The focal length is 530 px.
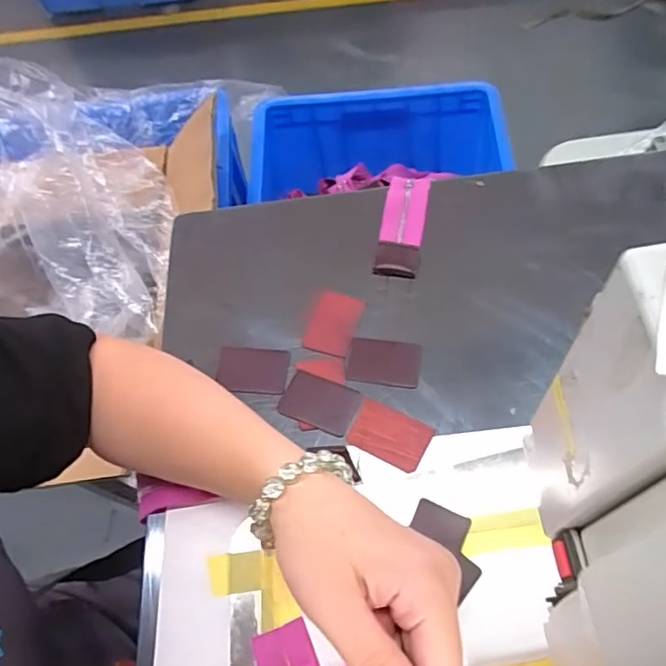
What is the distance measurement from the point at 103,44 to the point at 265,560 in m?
2.36

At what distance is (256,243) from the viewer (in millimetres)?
456

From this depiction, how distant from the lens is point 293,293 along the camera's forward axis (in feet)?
1.40

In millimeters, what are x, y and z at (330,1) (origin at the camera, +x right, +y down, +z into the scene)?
(-2, -1298, 2174)

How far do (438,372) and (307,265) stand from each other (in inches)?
5.53

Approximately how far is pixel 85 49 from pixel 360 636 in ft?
8.21

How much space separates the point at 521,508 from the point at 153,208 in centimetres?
54.7

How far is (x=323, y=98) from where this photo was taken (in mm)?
827

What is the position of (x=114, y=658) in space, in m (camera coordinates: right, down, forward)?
(-0.165, 0.248, 0.407)

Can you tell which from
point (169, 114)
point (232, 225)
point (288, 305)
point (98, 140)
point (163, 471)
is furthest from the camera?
point (169, 114)

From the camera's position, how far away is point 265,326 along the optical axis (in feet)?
1.36

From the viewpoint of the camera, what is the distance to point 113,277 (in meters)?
0.61

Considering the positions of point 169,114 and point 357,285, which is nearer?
point 357,285

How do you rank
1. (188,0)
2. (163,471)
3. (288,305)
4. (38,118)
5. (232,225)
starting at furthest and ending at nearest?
1. (188,0)
2. (38,118)
3. (232,225)
4. (288,305)
5. (163,471)

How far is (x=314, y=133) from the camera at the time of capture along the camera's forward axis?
2.909ft

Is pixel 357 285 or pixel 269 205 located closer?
pixel 357 285

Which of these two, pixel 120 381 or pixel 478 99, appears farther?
pixel 478 99

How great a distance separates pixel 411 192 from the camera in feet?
1.50

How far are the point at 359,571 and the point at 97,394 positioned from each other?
0.20m

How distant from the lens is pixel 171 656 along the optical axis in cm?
30.4

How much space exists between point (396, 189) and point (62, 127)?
0.52 metres

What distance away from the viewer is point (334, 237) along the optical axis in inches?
17.56

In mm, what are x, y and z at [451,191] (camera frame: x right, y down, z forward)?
(106, -124, 467)
